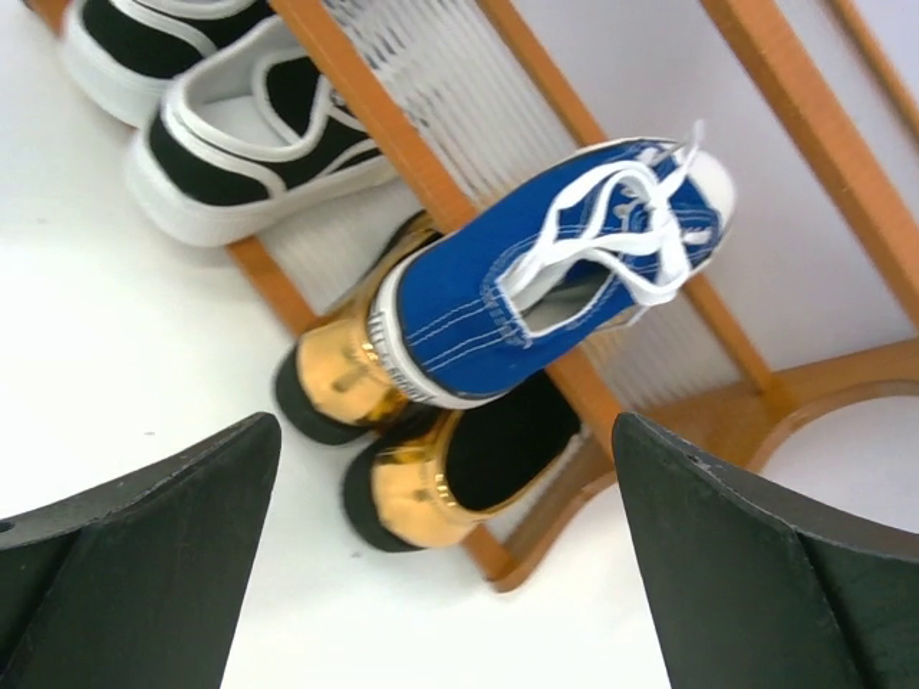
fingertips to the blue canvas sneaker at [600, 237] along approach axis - 8.4 centimetres
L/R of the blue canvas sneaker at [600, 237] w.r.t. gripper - Right
